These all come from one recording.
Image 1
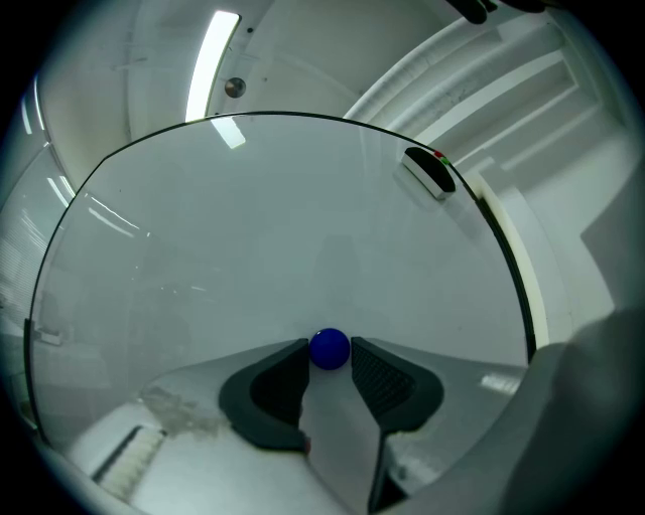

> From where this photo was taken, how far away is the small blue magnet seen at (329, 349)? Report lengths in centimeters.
10.0 centimeters
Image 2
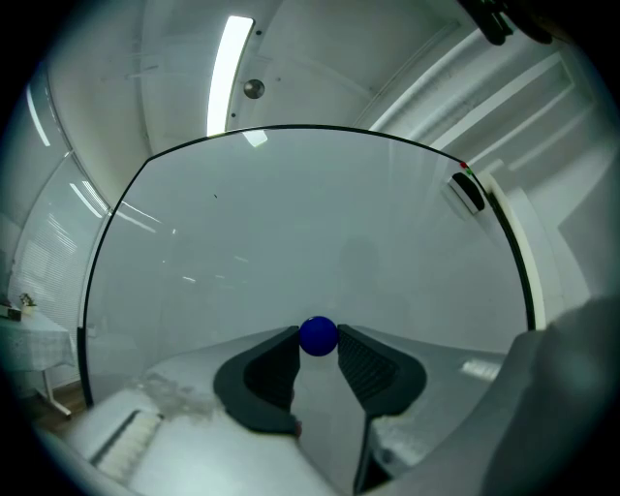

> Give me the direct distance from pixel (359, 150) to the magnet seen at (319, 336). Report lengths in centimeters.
36.8 centimeters
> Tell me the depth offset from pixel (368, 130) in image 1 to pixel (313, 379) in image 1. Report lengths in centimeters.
-20.2 centimeters
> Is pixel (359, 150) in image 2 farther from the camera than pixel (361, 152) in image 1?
yep
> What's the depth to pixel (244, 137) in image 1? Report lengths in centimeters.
20.8 centimeters
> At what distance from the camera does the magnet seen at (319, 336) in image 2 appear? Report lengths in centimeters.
9.9 centimeters
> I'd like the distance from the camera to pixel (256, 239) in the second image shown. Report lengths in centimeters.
19.7 centimeters
